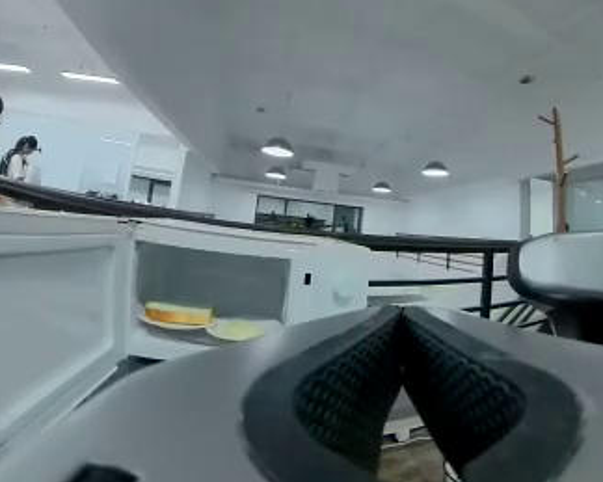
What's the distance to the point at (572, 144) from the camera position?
2.7 meters
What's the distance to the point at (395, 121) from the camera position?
4.6 meters
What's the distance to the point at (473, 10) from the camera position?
1.9 meters
